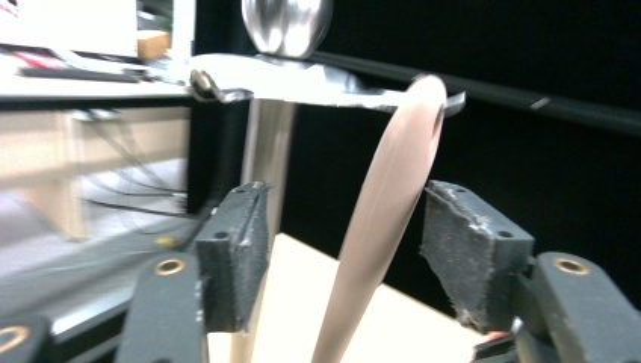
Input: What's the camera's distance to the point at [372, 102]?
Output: About 0.101m
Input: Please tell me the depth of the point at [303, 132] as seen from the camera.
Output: About 1.320m
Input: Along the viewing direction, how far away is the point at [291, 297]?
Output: About 0.581m
